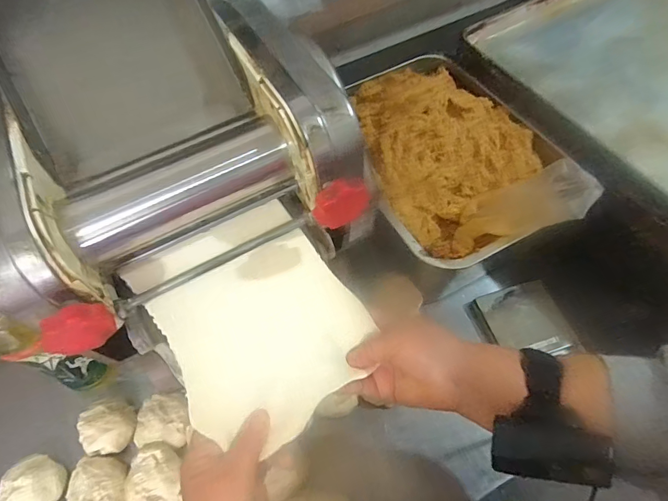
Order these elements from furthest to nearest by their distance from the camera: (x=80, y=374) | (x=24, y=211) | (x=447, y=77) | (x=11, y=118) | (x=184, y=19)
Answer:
(x=447, y=77) > (x=80, y=374) > (x=184, y=19) > (x=11, y=118) > (x=24, y=211)

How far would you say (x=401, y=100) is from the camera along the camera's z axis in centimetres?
59.2

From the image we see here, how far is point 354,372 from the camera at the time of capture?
1.191 feet

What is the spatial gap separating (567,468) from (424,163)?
0.366 m

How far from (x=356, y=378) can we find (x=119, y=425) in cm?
33.5

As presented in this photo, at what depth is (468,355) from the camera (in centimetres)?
33.8

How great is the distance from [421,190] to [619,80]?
1.115ft

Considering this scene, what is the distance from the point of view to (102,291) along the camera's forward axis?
0.317 meters

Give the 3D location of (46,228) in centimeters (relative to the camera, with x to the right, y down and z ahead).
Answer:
(-19.2, -1.5, 27.1)

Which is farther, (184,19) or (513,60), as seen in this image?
(513,60)

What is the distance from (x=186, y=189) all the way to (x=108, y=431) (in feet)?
1.103

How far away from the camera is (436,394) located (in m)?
0.343

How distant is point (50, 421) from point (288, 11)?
2.043 ft

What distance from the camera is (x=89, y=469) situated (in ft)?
1.572

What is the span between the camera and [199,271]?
1.222 feet

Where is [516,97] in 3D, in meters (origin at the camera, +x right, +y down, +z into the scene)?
(0.255, -0.214, 0.591)

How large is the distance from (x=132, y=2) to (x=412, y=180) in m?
0.353

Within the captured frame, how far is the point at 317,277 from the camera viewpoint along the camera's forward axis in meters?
0.386

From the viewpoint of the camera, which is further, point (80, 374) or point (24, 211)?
point (80, 374)

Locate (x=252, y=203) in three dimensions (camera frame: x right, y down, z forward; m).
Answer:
(-0.077, -0.045, 0.391)

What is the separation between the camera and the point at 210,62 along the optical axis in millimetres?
384

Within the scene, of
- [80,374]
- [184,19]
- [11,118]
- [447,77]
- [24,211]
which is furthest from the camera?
[447,77]

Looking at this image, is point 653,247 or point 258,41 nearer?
point 258,41
